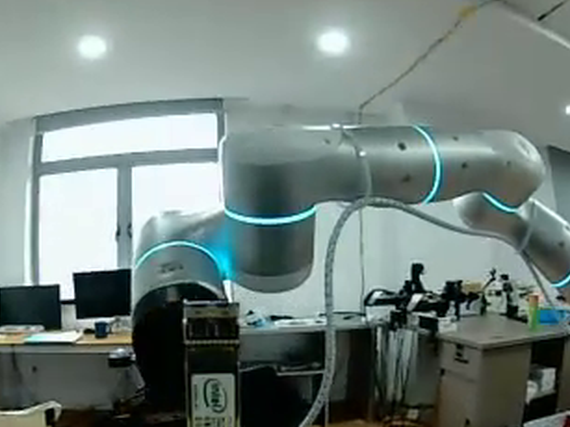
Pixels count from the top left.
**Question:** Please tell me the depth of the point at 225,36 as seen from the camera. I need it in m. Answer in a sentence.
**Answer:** The picture puts the point at 225,36 at a depth of 2.29 m.

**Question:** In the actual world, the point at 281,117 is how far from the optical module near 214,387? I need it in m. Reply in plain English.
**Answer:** Straight-line distance, the point at 281,117 to the optical module near 214,387: 3.37 m.

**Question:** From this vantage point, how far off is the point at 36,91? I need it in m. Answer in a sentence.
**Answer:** The distance between the camera and the point at 36,91 comes out to 2.47 m.

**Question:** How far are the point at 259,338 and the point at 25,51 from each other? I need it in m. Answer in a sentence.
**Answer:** The 3D distance between the point at 259,338 and the point at 25,51 comes to 2.61 m.

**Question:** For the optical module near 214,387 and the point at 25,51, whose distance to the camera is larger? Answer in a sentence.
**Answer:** In this photo, of the optical module near 214,387 and the point at 25,51, the more distant one is the point at 25,51.

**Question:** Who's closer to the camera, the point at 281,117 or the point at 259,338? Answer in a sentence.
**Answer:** For the point at 281,117 versus the point at 259,338, closer to the camera is the point at 259,338.

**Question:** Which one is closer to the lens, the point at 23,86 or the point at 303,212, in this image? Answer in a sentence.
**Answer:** In the comparison between the point at 23,86 and the point at 303,212, the closer to the camera is the point at 303,212.

